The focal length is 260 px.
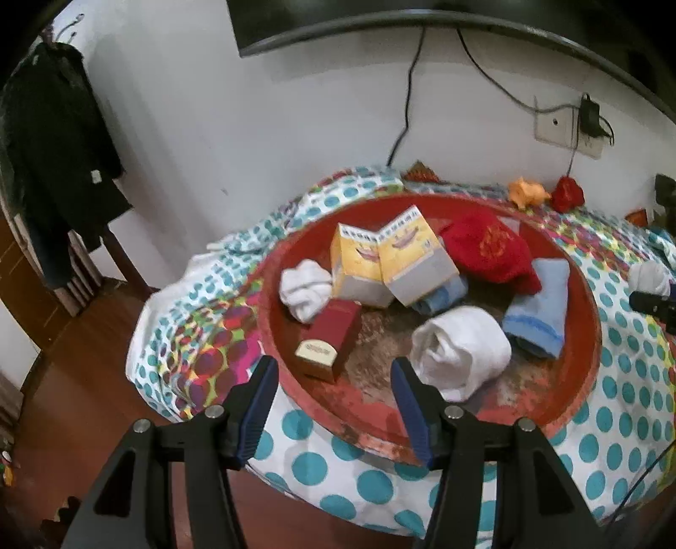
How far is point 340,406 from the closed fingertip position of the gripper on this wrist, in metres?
0.063

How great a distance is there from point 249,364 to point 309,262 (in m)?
0.119

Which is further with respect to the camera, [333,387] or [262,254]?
[262,254]

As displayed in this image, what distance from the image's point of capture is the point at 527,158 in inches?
13.18

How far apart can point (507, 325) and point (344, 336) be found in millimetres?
135

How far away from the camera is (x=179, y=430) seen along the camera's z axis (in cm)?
6.6

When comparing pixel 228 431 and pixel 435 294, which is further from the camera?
pixel 435 294

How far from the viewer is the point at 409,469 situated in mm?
130

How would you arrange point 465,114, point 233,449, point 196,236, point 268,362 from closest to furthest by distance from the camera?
point 233,449, point 268,362, point 465,114, point 196,236

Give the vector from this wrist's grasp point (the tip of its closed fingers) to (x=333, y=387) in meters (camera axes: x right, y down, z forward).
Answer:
(0.000, 0.037, 0.054)

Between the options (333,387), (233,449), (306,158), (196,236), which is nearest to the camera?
(233,449)

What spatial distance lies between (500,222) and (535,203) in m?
0.247

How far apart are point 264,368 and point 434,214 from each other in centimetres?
31.2

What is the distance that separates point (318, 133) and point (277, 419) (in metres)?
0.500

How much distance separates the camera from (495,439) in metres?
0.061

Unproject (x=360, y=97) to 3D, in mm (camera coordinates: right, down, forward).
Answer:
(49, -354, 376)

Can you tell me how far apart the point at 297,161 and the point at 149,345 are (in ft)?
1.611

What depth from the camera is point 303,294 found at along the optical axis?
0.222 m

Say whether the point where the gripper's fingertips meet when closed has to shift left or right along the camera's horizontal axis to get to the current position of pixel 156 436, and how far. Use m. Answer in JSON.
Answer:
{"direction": "left", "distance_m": 0.057}

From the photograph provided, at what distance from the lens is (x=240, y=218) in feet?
2.236

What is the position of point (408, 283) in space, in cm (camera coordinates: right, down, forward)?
(5.3, -0.6, 18.0)

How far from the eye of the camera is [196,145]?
54.3cm

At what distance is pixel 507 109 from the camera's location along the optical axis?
290 millimetres

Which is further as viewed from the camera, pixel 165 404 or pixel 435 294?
pixel 165 404

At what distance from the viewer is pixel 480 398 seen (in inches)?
6.10

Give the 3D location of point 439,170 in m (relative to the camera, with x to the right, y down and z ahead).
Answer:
(0.202, -0.231, 0.429)

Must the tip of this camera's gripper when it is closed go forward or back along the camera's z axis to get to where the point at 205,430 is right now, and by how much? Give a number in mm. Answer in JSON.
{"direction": "back", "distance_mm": 66}
